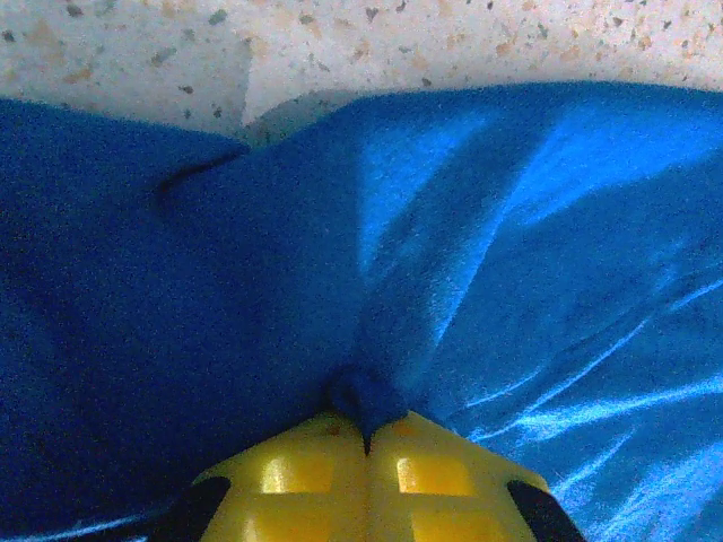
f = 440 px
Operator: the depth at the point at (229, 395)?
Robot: 3.4 inches, roughly.
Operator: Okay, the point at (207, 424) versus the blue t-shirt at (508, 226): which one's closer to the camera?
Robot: Looks like the point at (207, 424).
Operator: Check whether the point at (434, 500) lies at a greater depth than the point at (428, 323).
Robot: No
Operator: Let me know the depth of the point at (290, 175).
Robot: Maybe 3.1 inches.
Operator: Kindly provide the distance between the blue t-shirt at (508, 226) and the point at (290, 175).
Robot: They're about 2.2 inches apart.
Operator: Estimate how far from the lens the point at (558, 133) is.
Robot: I'd say 3.8 inches.
